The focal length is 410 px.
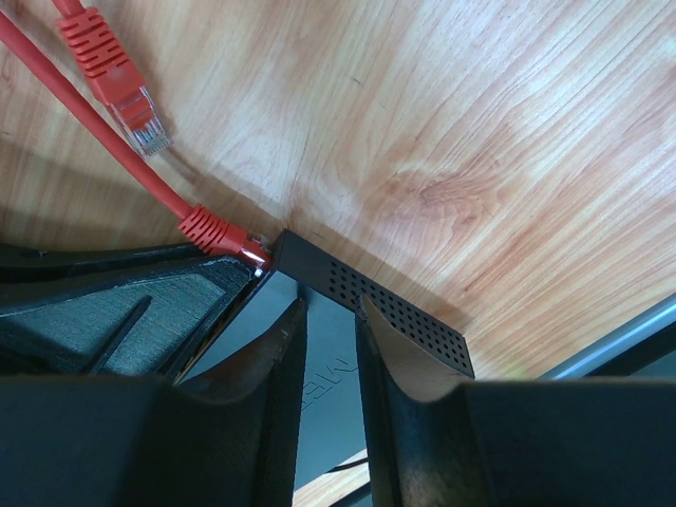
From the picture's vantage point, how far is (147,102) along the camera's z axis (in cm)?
12.6

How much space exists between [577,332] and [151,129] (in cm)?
19.7

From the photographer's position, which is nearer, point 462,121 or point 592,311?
point 462,121

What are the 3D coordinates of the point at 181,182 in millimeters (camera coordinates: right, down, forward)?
(-56, -25, 149)

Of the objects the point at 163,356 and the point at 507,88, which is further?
the point at 163,356

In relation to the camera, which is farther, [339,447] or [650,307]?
[339,447]

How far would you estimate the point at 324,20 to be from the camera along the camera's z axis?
0.380 feet

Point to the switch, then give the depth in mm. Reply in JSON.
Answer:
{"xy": [334, 273], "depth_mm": 159}

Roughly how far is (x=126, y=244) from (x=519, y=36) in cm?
15.9

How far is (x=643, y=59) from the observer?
0.119 meters

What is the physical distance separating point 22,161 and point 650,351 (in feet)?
0.886

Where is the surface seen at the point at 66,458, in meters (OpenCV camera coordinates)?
(-0.020, 0.015, 0.030)

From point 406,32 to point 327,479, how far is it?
0.284 m

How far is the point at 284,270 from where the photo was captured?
0.466 ft

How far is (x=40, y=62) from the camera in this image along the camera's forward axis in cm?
11.5

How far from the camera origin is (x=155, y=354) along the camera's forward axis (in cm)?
15.0

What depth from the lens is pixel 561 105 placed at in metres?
0.127

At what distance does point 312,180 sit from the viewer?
0.147 meters
